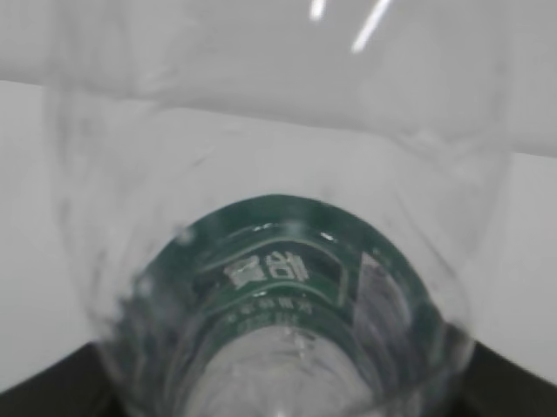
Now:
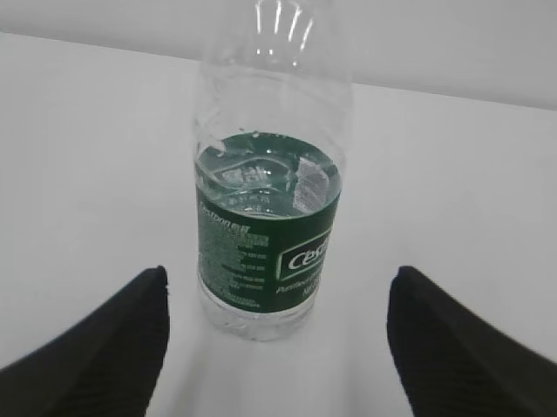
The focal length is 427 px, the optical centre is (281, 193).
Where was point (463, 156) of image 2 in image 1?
[546, 233]
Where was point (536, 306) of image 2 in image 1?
out of view
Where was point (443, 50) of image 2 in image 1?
[504, 101]
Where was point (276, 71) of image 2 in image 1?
[310, 125]
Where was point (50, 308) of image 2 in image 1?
out of view
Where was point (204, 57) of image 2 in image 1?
[230, 109]
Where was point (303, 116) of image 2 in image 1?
[345, 180]
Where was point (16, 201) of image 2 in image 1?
out of view
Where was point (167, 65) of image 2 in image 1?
[190, 120]
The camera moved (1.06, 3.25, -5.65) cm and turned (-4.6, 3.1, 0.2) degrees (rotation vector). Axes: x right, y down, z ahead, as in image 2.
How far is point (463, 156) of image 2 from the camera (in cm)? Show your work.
Same point in image 1: (546, 233)
Lens distortion: small
With the camera's turn undone = (546, 233) rotated by (4.6, -3.1, -0.2) degrees = (514, 197)
Parallax in x = 514 - 463 = 51 px
Pixels from centre = 514 - 281 = 233 px
Depth = (focal length * move right - pixels from centre * move ahead) / parallax = (427 * 1.06 - 233 * (-5.65)) / 51 = (452.62 - (-1316.45)) / 51 = 1769.07 / 51 = 34.7 cm
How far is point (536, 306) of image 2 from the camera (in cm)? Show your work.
Same point in image 1: out of view, so can't triangulate
Depth ≈ 23.6 cm
